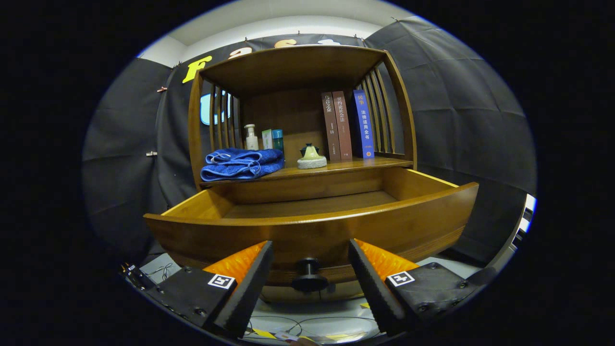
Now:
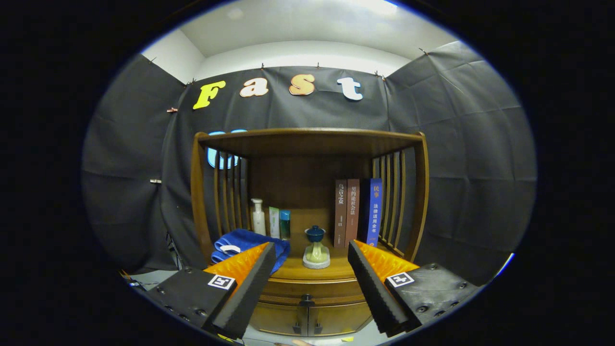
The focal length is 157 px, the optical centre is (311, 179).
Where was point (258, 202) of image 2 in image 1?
[251, 126]
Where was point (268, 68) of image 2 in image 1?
[252, 40]
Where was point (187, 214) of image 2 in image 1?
[185, 179]
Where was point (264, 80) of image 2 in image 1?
[249, 49]
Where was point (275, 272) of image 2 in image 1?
[269, 173]
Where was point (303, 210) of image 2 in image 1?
[296, 135]
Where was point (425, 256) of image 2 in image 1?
hidden
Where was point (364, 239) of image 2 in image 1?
[359, 148]
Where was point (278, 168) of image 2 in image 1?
[269, 102]
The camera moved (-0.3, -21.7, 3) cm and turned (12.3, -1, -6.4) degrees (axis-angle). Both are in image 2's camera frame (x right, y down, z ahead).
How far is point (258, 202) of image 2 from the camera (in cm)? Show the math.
Same point in image 1: (251, 126)
Lens distortion: too large to triangulate
Estimated depth ~ 52.3 cm
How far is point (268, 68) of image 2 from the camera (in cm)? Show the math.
Same point in image 1: (252, 40)
Lens distortion: too large to triangulate
Estimated depth ~ 98.3 cm
